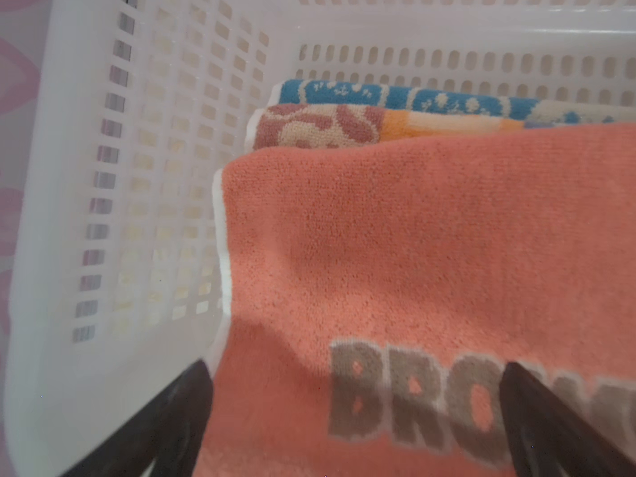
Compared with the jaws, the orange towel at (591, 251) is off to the right.
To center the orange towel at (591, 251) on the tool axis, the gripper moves 8.6 cm right and 2.6 cm up.
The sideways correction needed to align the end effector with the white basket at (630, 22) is 12.1 cm right.
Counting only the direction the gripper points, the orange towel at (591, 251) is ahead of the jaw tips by 2.6 cm.
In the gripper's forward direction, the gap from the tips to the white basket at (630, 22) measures 8.6 cm.
